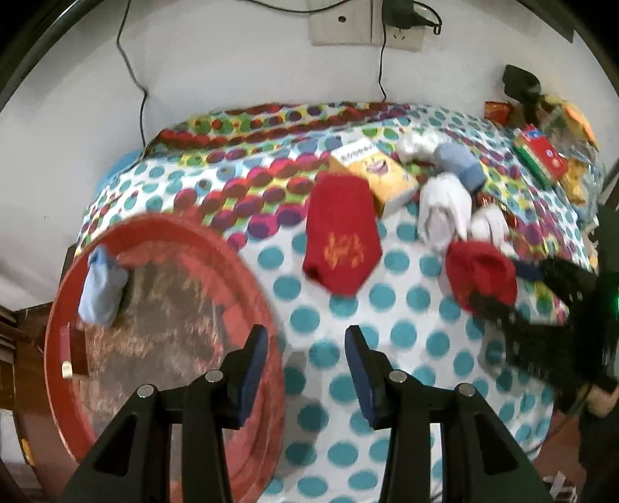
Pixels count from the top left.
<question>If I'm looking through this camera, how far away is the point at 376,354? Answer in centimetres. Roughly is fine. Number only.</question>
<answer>9</answer>
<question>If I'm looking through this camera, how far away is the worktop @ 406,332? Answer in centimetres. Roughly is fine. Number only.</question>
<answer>18</answer>
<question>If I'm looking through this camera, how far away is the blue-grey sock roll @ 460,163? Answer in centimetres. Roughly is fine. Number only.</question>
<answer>19</answer>
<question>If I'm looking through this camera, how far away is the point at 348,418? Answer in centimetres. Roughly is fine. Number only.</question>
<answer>15</answer>
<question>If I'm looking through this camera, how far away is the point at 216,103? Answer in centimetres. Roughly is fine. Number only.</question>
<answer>28</answer>
